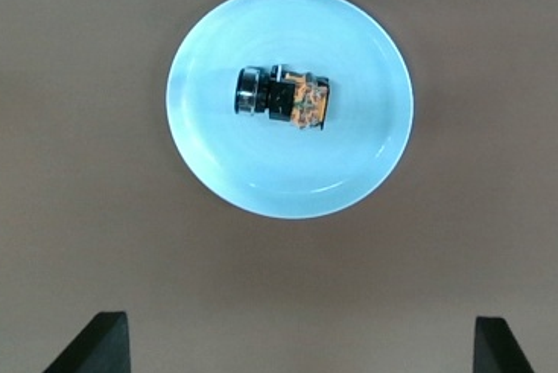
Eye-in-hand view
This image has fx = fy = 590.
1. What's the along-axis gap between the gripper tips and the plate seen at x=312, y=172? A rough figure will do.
approx. 0.32m
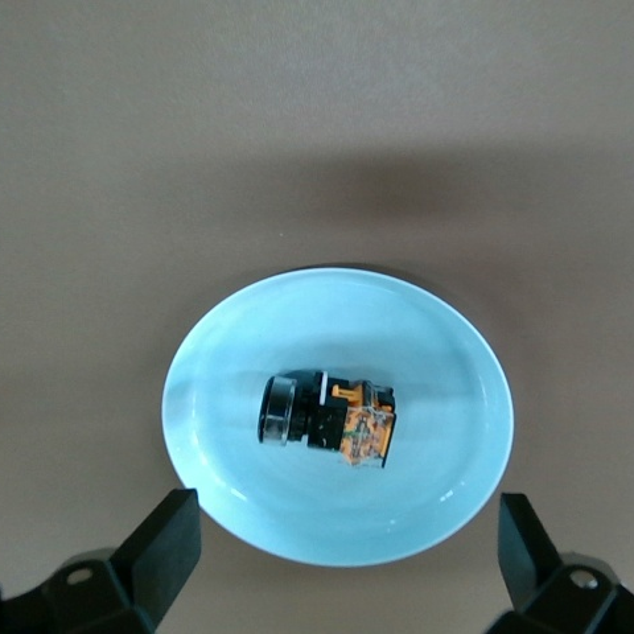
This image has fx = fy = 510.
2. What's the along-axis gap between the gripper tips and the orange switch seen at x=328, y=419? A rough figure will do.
approx. 0.09m
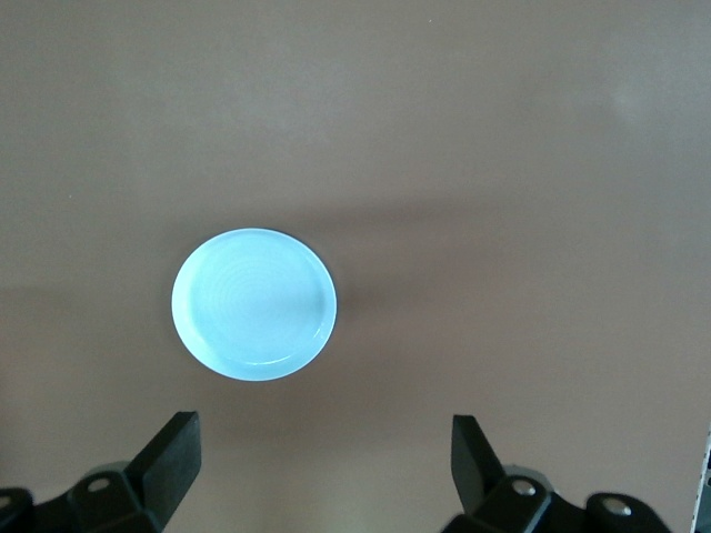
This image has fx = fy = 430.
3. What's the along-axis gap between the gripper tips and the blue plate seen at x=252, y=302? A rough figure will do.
approx. 0.34m
